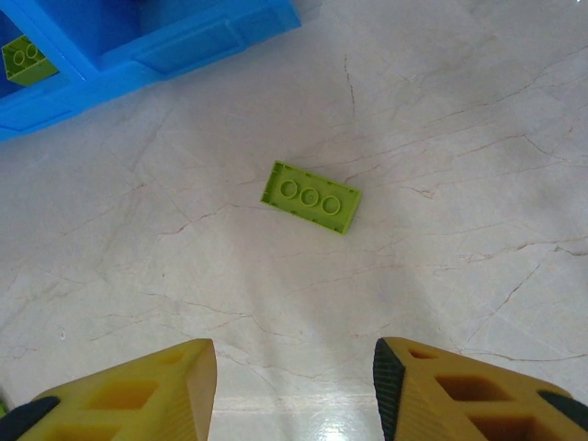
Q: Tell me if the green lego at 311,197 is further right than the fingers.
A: Yes
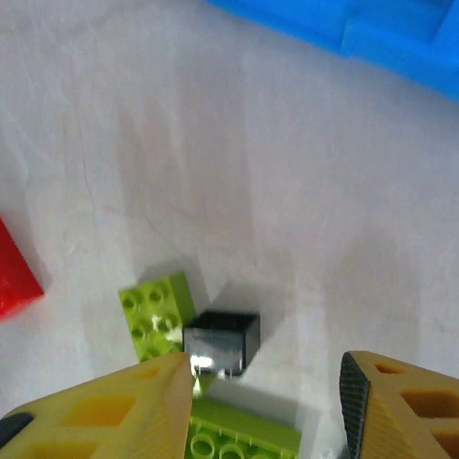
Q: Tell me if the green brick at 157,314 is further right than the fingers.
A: No
